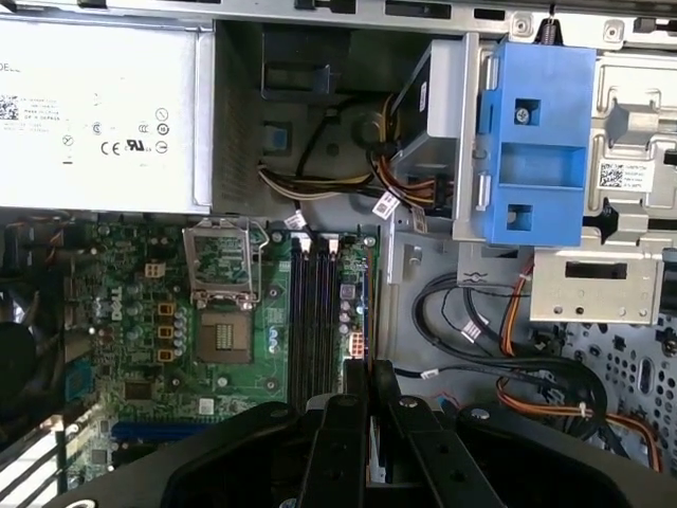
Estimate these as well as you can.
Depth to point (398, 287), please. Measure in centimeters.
Around 34.5 centimetres.
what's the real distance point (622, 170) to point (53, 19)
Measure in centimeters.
Around 24.9 centimetres, point to point.
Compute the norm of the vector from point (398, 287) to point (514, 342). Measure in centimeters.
Best guess: 10.4 centimetres.
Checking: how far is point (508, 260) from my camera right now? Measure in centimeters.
It's 28.8 centimetres away.
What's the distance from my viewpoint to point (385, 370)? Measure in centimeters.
The camera is 15.3 centimetres from point (385, 370).
